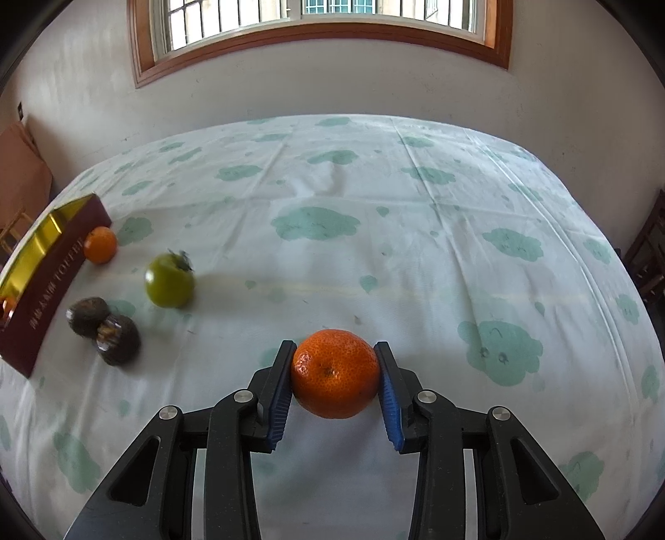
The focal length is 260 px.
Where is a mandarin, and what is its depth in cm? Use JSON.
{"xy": [335, 374], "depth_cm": 9.2}
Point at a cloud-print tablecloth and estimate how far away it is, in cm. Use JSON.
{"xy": [374, 233], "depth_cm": 19.8}
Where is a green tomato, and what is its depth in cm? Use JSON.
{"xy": [169, 281], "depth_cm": 13.6}
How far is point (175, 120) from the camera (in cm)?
81.3
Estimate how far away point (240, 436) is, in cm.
6.0
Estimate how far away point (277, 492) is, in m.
0.086
